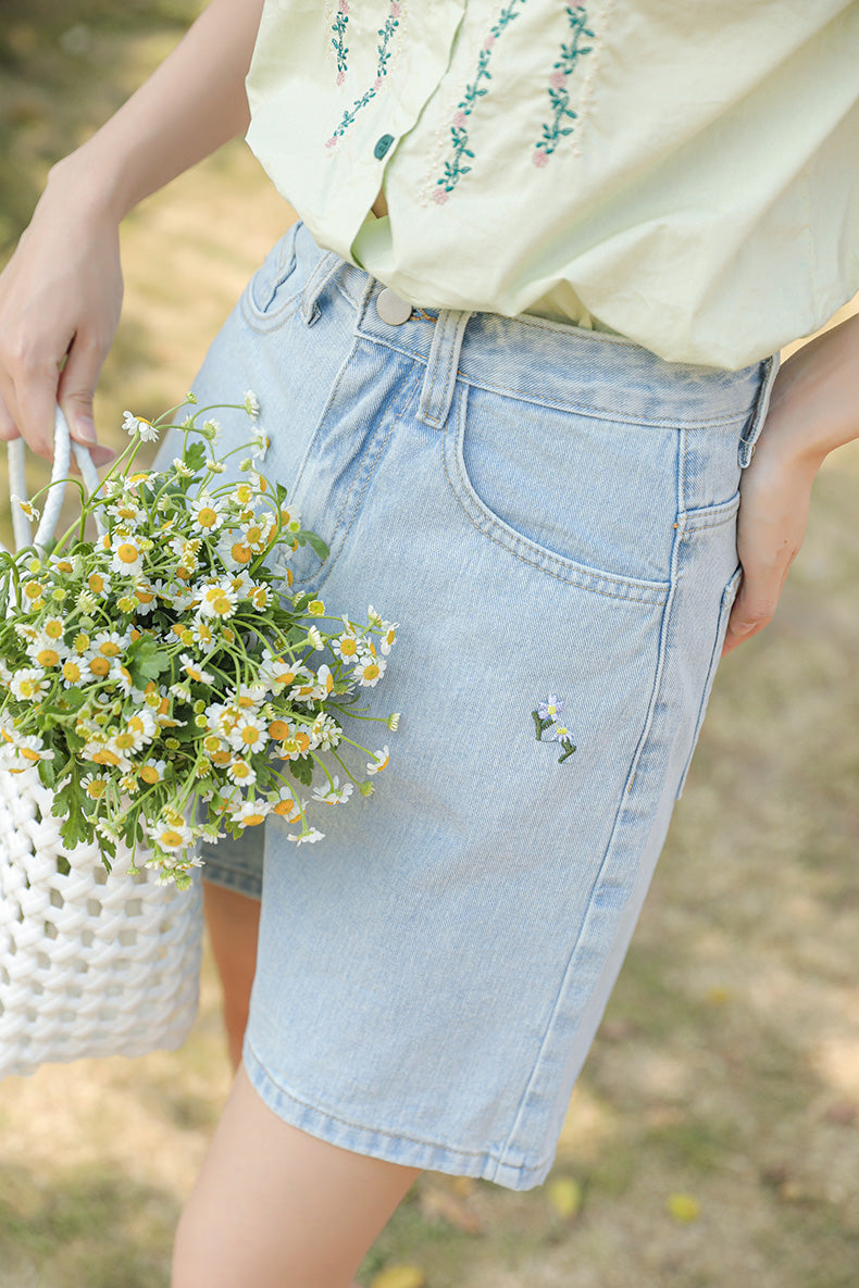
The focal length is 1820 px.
**Camera distance of the shorts hem at (386, 1139), in millimeters? Digits only.**
976

**What depth does the camera see the surface at (300, 1042) at, in millimeters? Digits only.**
975

**Calculate the distance from the front pocket at (568, 489) to the shorts hem at (386, 1139). I need it in millimeters. Digits only.**
364

**From the camera, how far is the denim waistband, in millimeters? Digits only.**
879

**Give the depth of the light denim shorts relative to the camera. I need it in millimeters. Digits only.**
891

**Please tell me the depth of the front pocket at (568, 489) as seen from the camera. I need it in millimeters. Digits only.**
881

**Give an estimate of the distance between the light denim shorts at (497, 617) and the denim waistband at (537, 359). I need it in millimeters. Digits only.**
127

